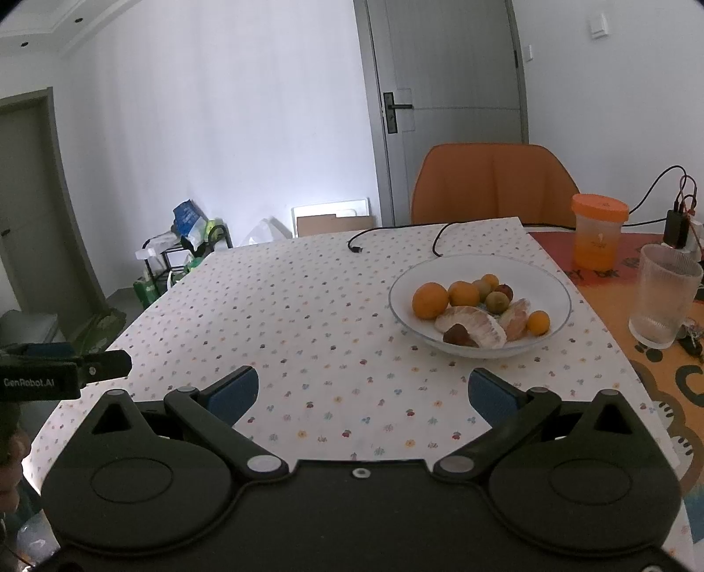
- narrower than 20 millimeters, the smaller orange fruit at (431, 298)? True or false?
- false
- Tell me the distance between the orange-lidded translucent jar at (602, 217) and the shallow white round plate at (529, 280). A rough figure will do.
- Roughly 174 millimeters in a straight line.
